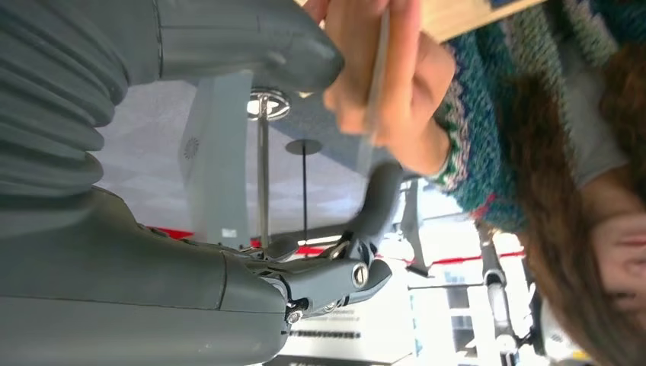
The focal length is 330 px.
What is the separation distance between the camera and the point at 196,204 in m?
1.230

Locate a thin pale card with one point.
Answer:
(378, 72)

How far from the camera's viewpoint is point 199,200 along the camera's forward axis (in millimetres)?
1214

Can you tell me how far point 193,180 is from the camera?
1268mm

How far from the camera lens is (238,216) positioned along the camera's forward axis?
130.0cm
